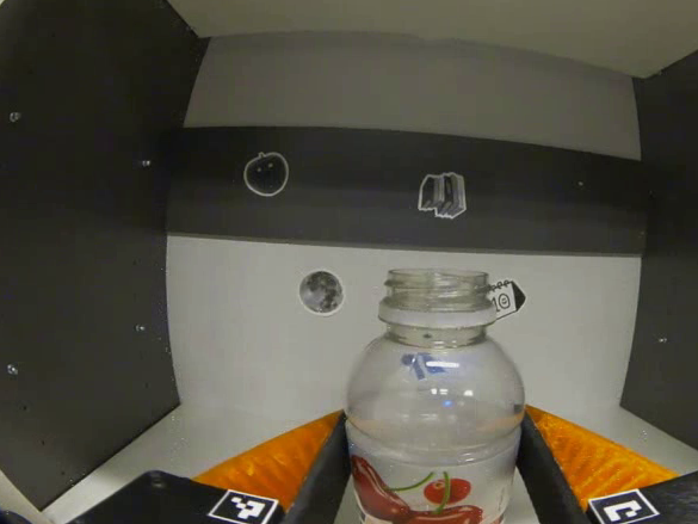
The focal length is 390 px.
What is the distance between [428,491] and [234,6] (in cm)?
40.0

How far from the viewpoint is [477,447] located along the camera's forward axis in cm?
9.8

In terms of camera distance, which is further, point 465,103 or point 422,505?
point 465,103

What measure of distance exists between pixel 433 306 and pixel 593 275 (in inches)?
11.45

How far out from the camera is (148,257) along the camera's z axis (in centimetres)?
31.3

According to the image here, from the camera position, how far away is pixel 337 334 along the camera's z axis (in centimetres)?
34.1

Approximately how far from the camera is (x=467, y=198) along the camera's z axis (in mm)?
313

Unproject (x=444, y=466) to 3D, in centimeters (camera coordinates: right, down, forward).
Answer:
(2.5, 7.0, 9.7)

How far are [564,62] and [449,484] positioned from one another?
0.408 metres

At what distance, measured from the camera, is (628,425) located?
0.283 m

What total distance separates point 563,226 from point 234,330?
1.077ft

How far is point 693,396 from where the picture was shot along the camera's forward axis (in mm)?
206

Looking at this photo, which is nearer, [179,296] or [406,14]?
[406,14]

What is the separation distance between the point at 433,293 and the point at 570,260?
271 millimetres

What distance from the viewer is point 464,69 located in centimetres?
30.2

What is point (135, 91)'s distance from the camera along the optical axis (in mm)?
242

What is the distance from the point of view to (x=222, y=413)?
0.361 m

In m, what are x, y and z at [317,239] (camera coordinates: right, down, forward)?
(-0.027, -0.022, 0.330)

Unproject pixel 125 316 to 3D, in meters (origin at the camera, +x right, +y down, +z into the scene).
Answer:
(-0.190, 0.053, 0.279)

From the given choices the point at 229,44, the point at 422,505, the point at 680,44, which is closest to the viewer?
the point at 422,505

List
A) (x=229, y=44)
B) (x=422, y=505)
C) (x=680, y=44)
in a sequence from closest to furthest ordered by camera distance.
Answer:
(x=422, y=505), (x=680, y=44), (x=229, y=44)

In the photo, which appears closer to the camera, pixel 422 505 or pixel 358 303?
pixel 422 505

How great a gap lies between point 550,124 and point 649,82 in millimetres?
144
